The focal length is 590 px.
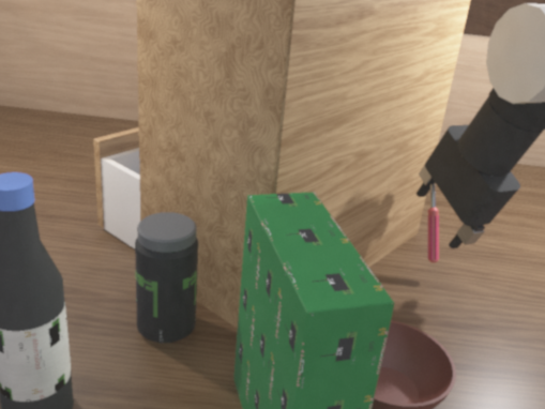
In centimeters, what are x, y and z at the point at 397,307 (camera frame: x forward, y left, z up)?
(72.6, -15.4, -12.7)

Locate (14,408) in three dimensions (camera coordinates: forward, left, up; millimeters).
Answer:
(509, 218, -172)

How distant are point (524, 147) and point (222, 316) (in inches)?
14.98

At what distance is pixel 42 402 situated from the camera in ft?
1.672

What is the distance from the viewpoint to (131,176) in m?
0.737

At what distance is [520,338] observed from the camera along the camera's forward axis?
69.3 cm

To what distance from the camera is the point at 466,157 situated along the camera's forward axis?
65.1 centimetres

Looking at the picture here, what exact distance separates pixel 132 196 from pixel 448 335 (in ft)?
1.377

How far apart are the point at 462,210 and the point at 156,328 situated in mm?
366

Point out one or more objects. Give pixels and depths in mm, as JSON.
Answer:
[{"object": "box", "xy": [306, 327], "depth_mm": 374}, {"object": "screwdriver", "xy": [433, 228], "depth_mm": 758}, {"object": "bottle", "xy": [26, 314], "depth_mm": 464}, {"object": "jar", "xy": [166, 276], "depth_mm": 590}]

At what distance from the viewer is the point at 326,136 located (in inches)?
23.45

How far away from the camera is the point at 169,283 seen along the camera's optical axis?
1.952 feet

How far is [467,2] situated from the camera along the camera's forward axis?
0.731 m

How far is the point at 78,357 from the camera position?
0.610 metres
